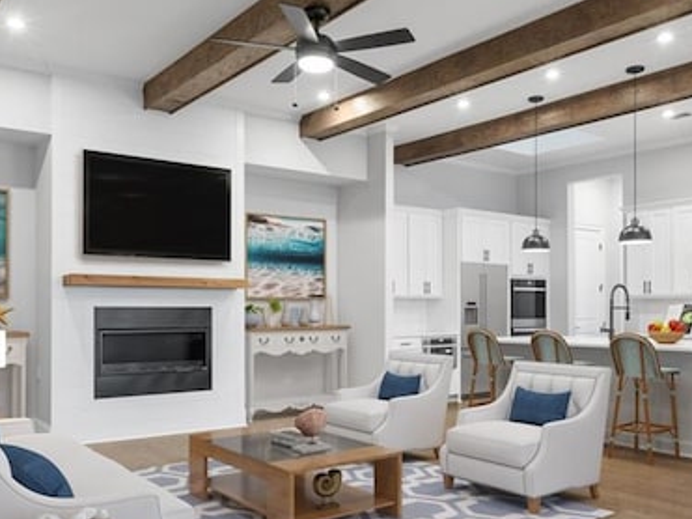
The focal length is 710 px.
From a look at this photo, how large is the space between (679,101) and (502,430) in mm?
3881

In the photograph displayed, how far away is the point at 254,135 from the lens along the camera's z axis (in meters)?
7.38

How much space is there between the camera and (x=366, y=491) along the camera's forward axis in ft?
13.4

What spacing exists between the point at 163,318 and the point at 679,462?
4.54 metres

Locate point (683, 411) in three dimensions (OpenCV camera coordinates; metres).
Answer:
(2.67, 1.20, 5.49)

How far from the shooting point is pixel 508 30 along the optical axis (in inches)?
207

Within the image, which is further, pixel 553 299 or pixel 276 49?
pixel 553 299

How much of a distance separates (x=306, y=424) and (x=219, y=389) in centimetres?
292

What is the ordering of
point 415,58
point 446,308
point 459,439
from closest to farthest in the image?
point 459,439 → point 415,58 → point 446,308

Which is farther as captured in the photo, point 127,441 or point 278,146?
point 278,146

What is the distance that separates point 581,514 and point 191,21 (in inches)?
163

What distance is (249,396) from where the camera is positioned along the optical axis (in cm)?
742

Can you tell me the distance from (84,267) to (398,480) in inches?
143

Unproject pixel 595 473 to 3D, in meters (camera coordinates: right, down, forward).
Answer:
(1.52, 1.30, 4.22)

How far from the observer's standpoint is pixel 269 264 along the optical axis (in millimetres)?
7921

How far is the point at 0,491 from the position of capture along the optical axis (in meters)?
2.32

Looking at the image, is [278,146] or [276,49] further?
[278,146]

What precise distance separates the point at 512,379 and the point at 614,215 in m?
6.22

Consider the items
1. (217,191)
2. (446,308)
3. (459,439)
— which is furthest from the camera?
(446,308)

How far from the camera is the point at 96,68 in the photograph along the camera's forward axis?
615 cm

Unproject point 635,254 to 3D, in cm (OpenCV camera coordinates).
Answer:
(354, -5, 863)

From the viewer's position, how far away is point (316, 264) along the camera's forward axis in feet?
27.2

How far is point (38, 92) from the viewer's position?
6.09 meters
